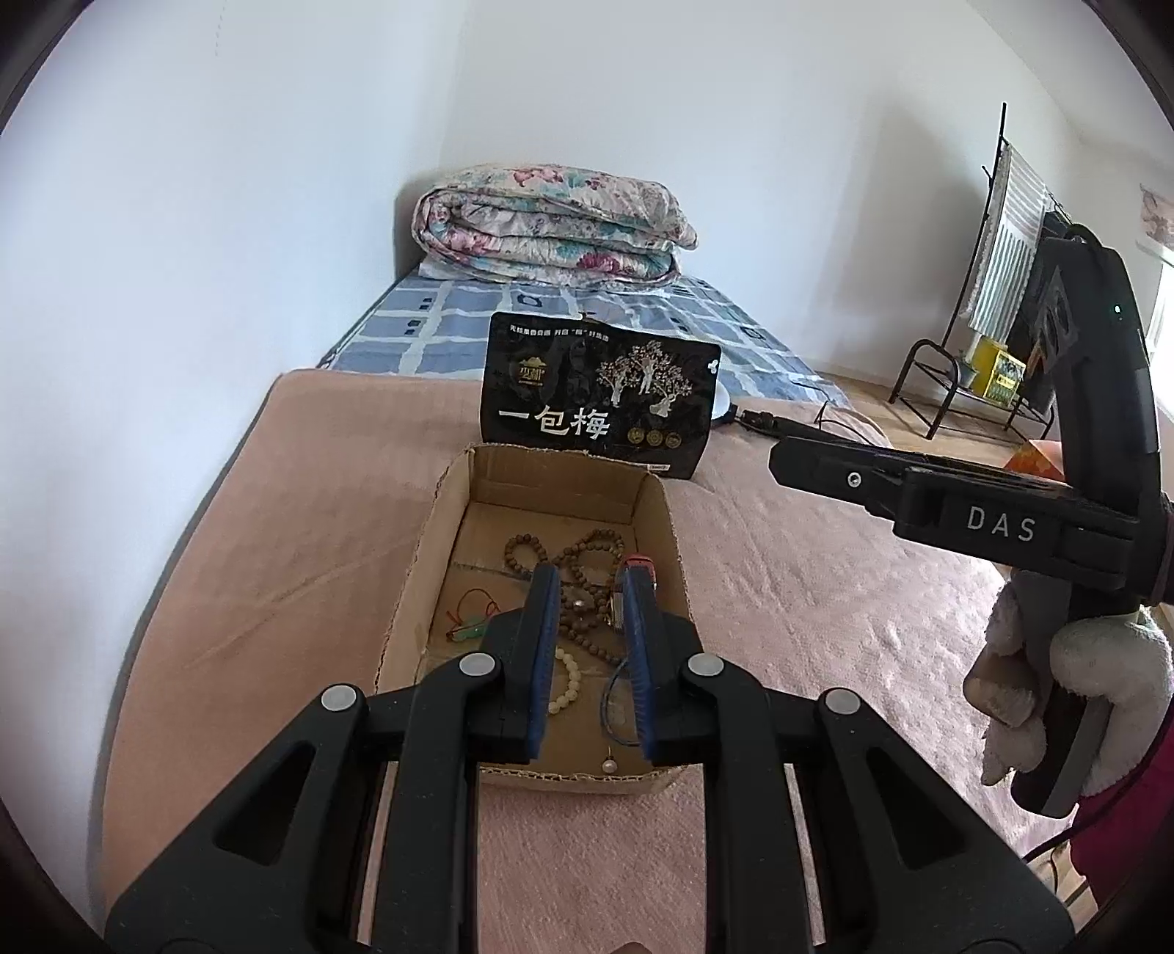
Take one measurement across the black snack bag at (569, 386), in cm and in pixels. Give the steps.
True size ≈ 23.3 cm
Edge pixels: (485, 371), (710, 413)
Size in the image = √((710 - 485)² + (413 - 371)²) = 229 px
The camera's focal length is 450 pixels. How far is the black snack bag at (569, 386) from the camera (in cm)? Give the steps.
Depth = focal length · true size / size in the image = 450 · 23.3 / 229 = 45.8 cm
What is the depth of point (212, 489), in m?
0.349
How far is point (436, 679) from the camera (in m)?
0.076
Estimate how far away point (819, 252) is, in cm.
160.7
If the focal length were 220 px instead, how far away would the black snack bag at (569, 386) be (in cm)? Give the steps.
Depth = focal length · true size / size in the image = 220 · 23.3 / 229 = 22.4 cm
